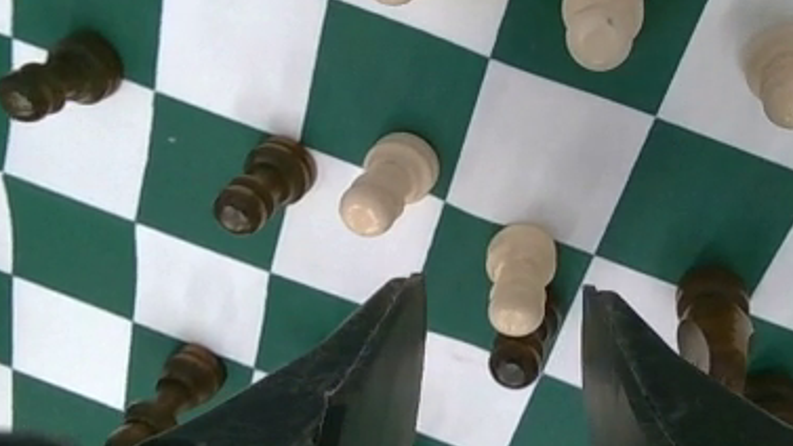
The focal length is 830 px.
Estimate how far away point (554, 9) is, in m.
0.166
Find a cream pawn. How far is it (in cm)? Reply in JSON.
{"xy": [516, 276], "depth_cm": 17.6}
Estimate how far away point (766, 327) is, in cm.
19.2
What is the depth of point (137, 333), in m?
0.232
